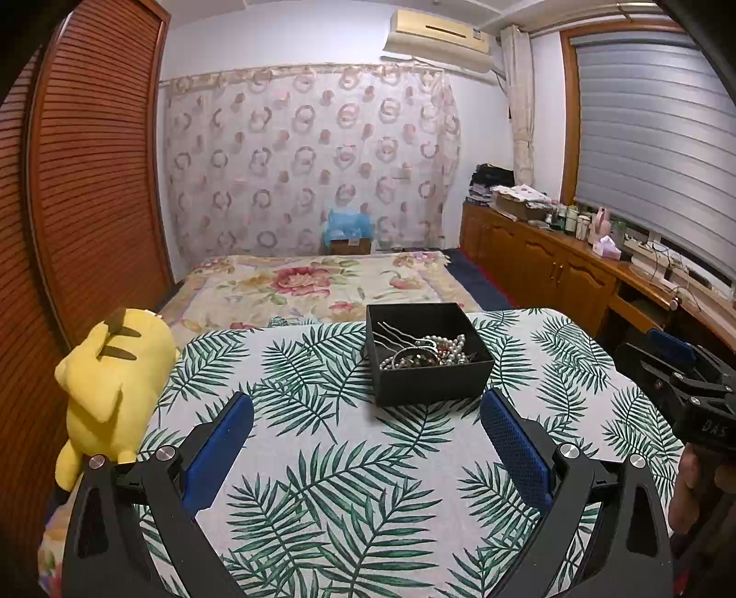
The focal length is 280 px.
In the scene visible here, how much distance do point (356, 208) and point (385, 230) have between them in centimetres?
29.2

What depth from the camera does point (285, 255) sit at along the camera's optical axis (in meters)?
2.13

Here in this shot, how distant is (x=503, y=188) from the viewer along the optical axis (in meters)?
1.66

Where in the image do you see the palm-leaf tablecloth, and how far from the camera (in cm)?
(349,483), 21.7 cm

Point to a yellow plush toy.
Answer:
[110,382]

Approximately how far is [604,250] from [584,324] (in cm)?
40.6

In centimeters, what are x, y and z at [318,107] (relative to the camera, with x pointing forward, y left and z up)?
(162.9, 35.6, 148.3)

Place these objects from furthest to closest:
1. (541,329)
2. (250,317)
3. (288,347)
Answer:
(250,317)
(541,329)
(288,347)

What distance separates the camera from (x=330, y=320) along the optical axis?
36.68 inches

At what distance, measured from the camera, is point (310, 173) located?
73.69 inches

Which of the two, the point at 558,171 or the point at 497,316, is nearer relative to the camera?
the point at 497,316

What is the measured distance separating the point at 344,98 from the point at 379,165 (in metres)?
0.61

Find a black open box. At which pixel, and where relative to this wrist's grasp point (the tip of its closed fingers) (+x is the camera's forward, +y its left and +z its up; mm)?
(432, 384), offset (152, -68, -40)

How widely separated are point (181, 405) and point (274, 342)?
0.16 metres

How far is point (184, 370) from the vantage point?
0.32 metres

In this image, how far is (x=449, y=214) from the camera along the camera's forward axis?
222.8 centimetres

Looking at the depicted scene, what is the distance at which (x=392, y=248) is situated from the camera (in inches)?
88.84

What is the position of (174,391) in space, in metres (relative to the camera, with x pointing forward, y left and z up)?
(0.287, 0.244, -0.099)

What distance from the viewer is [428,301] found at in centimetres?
110.5

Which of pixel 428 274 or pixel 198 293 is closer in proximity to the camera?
pixel 198 293

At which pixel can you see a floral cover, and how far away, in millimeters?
[313, 285], 1208 millimeters
